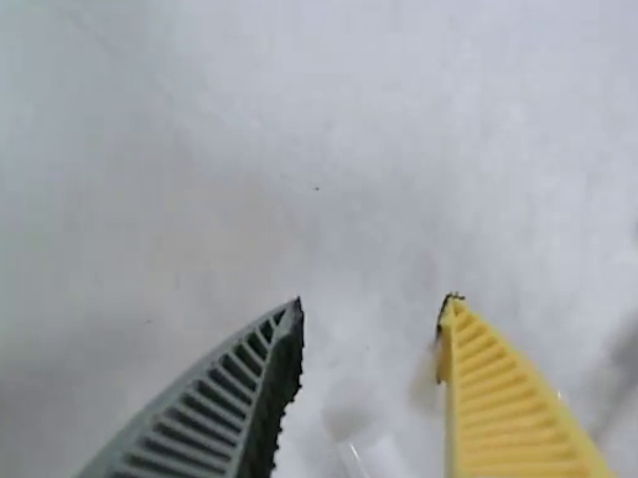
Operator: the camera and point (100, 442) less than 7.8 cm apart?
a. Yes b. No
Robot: b. No
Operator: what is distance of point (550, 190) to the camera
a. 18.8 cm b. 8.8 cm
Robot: a. 18.8 cm
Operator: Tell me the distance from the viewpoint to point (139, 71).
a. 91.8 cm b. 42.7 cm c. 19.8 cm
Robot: c. 19.8 cm
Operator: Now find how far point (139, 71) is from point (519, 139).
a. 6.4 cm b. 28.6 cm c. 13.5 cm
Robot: c. 13.5 cm
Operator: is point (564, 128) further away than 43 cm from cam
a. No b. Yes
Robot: a. No
